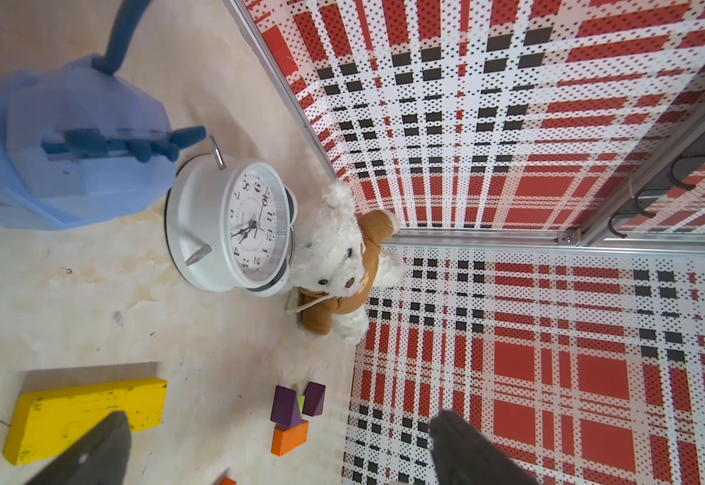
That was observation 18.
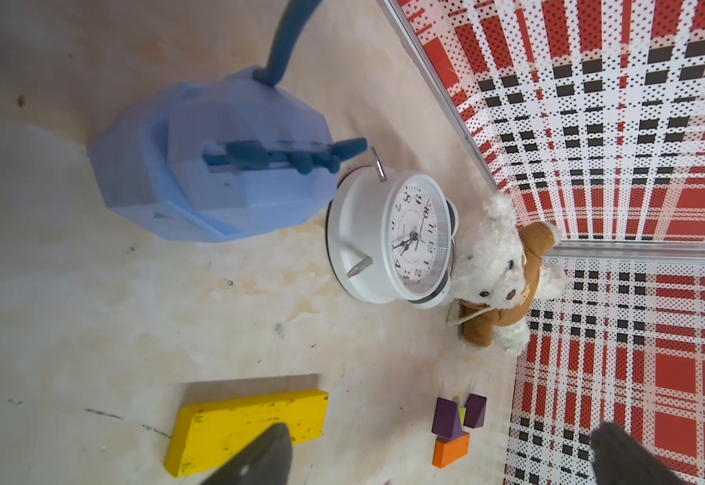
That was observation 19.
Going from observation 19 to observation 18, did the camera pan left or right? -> right
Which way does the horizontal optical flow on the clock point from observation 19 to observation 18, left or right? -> left
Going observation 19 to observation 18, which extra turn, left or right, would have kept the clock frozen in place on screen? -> left
